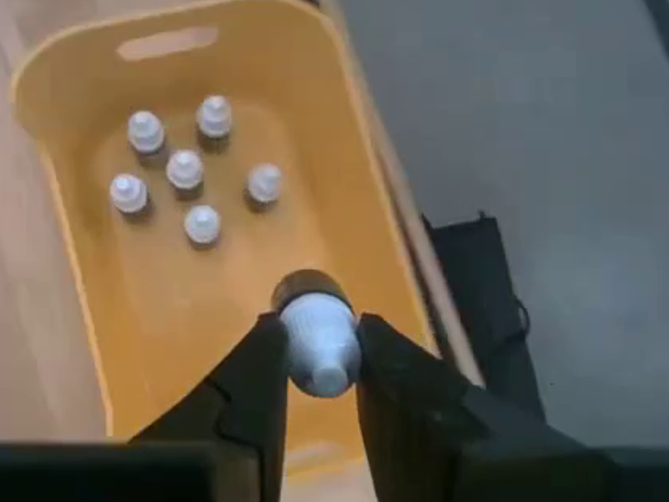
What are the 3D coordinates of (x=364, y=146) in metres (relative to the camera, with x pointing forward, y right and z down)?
(0.231, 0.012, -0.045)

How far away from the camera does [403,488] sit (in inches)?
2.95

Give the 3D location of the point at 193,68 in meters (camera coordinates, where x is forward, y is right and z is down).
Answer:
(0.242, -0.067, -0.087)

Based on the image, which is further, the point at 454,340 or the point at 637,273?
the point at 637,273

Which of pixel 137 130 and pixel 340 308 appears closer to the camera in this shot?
pixel 340 308

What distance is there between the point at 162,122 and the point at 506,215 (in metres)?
1.111

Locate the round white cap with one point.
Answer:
[316,331]

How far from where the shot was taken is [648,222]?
135.8cm

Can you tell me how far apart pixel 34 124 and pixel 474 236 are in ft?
1.945

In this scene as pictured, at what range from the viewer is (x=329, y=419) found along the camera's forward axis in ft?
0.880

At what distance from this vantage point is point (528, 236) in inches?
50.24

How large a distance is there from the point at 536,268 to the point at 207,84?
1.149 meters

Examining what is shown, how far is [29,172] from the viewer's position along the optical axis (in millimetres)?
268

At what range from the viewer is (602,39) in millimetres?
1408

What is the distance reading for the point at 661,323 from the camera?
1326 millimetres

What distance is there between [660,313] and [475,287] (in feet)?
2.849

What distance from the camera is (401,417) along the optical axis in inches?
2.94

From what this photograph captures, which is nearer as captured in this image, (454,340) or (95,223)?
(95,223)
